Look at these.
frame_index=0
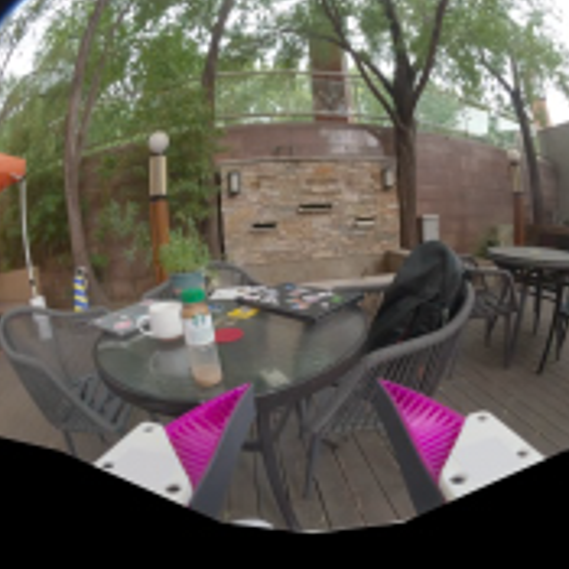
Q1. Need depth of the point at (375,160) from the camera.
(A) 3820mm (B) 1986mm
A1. (A) 3820mm

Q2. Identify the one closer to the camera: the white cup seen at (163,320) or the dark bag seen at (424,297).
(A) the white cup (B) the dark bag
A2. (A) the white cup

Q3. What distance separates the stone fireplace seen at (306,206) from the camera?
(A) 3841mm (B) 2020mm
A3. (A) 3841mm

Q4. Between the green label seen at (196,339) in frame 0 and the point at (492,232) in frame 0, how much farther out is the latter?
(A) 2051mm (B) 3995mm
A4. (B) 3995mm

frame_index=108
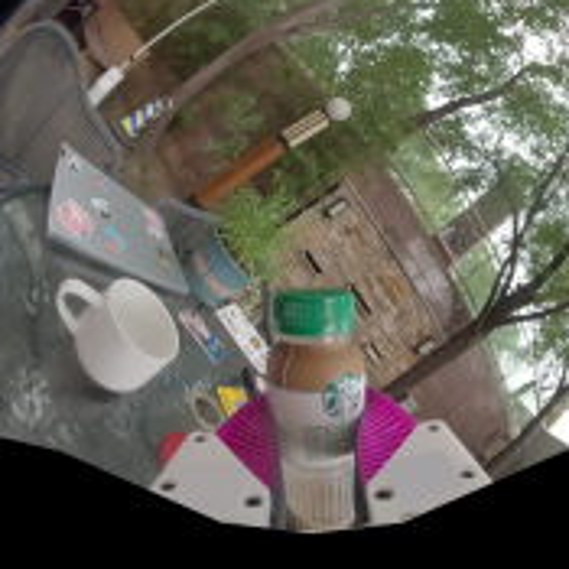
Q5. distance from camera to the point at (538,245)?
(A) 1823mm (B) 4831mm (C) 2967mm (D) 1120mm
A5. (C) 2967mm

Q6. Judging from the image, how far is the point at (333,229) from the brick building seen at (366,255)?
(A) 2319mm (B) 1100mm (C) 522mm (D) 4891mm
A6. (C) 522mm

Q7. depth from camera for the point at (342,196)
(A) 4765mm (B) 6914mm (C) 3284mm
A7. (C) 3284mm

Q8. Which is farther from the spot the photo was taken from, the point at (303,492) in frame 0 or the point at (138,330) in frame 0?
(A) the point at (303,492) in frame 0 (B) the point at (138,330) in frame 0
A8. (A) the point at (303,492) in frame 0

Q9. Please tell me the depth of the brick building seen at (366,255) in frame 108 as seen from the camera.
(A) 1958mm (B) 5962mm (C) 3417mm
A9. (C) 3417mm

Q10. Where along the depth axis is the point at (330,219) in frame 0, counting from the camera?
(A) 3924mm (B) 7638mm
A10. (A) 3924mm

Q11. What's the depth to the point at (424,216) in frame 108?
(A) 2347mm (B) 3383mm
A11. (B) 3383mm

